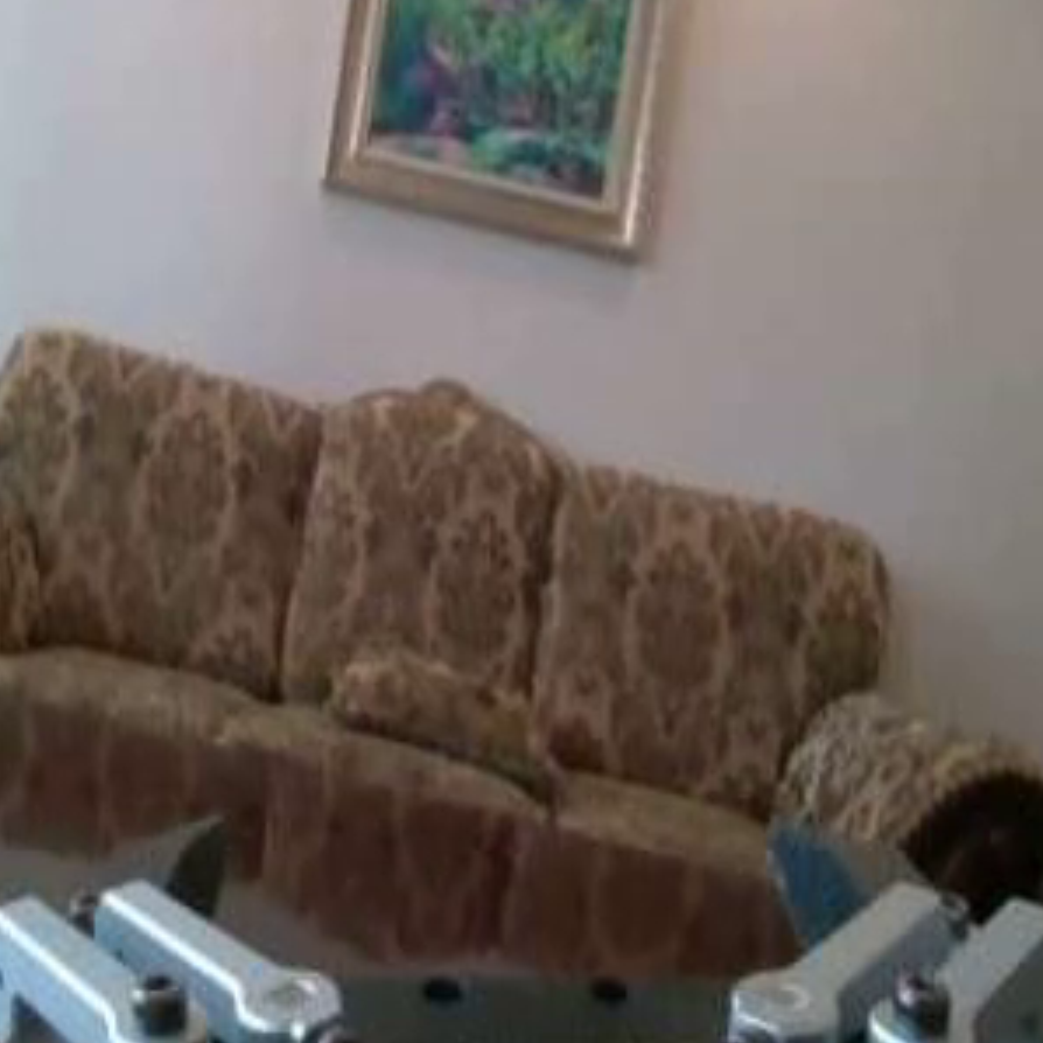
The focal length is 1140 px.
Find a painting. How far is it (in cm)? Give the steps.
Position in the image: (505, 40)
Edges: (351, 34), (656, 77)
Apparent size = sqrt((656 - 351)^2 + (77 - 34)^2) = 308 px
Actual size: about 77.4 cm
Distance from the camera = focal length * actual size / apparent size = 1140 * 77.4 / 308 = 286.5 cm
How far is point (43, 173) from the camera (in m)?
2.901
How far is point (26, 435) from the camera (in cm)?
254.0
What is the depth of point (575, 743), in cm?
242.1
